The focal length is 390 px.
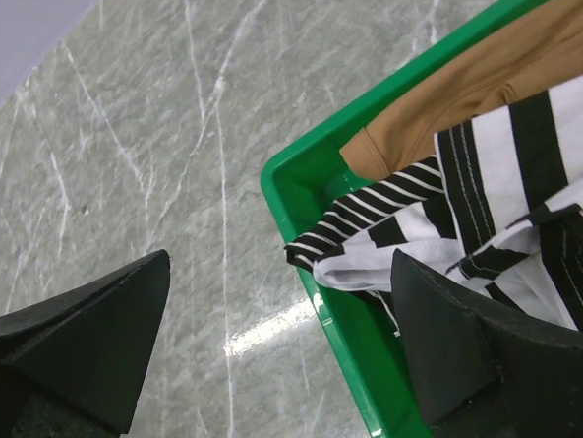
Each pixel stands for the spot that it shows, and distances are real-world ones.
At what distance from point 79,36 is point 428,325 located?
0.630m

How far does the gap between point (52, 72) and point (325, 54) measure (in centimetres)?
44.4

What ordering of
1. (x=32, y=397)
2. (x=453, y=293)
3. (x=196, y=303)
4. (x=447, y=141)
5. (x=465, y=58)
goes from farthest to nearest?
(x=196, y=303), (x=465, y=58), (x=447, y=141), (x=453, y=293), (x=32, y=397)

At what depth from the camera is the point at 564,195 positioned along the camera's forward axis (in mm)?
168

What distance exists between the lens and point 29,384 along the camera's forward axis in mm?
73

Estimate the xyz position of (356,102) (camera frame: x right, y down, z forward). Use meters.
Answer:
(0.045, -0.080, 0.266)

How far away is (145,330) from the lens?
0.127 metres

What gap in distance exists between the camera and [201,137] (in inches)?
16.13

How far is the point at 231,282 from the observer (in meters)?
0.363

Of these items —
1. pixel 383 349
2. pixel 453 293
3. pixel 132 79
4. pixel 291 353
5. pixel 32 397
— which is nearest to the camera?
pixel 32 397

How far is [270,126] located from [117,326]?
11.42 inches

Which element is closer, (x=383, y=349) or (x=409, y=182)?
(x=409, y=182)

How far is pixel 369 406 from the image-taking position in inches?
9.03

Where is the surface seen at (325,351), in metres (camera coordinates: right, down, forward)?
(0.028, 0.107, 0.311)

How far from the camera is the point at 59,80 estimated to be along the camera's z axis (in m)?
0.553

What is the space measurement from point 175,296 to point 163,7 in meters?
0.353

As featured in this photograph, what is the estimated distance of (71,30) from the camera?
1.842 ft

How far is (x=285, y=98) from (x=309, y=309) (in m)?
0.196

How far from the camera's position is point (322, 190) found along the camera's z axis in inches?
12.75

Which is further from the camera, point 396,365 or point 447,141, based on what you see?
point 396,365

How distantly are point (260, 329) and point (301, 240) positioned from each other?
4.97 inches

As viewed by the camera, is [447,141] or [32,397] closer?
[32,397]

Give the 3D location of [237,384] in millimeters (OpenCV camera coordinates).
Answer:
(-48, 147, 343)
